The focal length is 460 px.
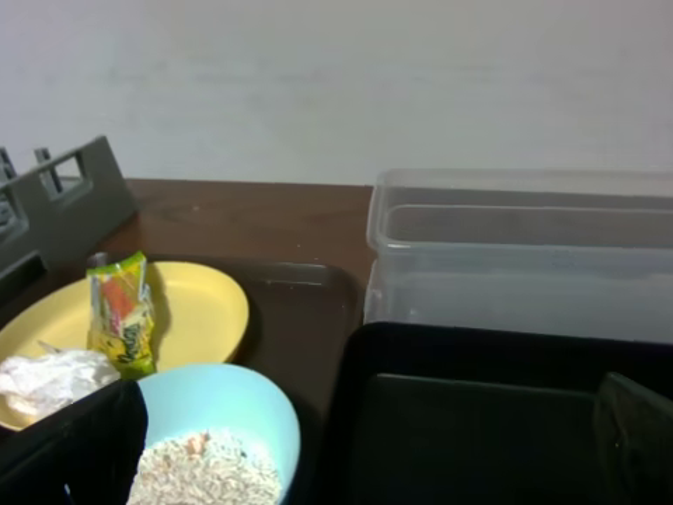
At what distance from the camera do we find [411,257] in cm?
28.8

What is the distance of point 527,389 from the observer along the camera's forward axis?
11.90 inches

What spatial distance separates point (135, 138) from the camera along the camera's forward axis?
643mm

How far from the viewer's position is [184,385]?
27.7 centimetres

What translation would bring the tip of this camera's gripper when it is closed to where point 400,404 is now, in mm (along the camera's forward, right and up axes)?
(205, 38, -66)

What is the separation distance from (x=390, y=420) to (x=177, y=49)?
1.684 ft

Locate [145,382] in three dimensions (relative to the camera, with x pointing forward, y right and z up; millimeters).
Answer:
(269, -111, -75)

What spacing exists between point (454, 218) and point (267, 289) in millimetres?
181

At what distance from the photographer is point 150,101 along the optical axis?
613mm

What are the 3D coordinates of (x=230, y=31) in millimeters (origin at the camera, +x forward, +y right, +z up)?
(551, -127, 266)

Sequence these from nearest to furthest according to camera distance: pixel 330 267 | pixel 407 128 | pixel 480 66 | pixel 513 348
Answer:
pixel 513 348 < pixel 330 267 < pixel 480 66 < pixel 407 128

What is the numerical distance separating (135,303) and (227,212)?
0.212m

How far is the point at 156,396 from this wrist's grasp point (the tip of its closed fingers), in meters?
0.215

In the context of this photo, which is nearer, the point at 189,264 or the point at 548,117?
the point at 189,264

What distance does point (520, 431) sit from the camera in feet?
0.903

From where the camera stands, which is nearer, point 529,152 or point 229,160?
point 529,152

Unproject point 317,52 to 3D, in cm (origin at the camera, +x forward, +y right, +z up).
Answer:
(54.6, -2.2, 24.0)

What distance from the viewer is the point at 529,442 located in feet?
0.880

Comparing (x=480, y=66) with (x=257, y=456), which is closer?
(x=257, y=456)

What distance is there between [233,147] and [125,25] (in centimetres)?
19.1

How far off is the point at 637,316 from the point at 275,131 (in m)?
0.460

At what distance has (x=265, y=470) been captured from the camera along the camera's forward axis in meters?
0.259

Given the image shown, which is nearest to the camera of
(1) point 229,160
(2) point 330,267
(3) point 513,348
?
(3) point 513,348

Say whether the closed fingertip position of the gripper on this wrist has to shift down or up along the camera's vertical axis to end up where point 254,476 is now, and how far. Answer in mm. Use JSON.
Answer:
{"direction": "down", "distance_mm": 90}

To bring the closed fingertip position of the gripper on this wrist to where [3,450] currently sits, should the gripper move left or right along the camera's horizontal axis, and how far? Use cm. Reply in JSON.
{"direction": "left", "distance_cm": 5.2}

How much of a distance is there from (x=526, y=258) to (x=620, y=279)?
8.9 centimetres

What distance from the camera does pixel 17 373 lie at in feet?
0.968
